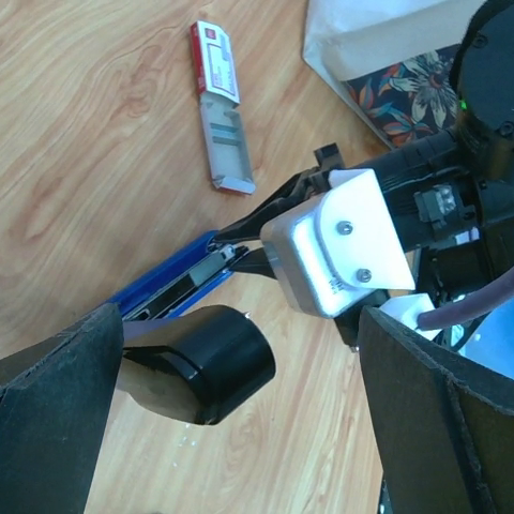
I need the approach-axis distance from the fingertips to the small white staple box at 220,107. Give it in mm.
~265 millimetres
sideways offset the stapler at 155,281 vs gripper
Give it in mm.
54 millimetres left
how far in front of the tool tip is the stapler at 155,281, along the approach
Give it in mm.
~93 millimetres
how far left or right do the fingers have to go to be in line with the small white staple box at 220,107
Give it in mm.
20 millimetres left
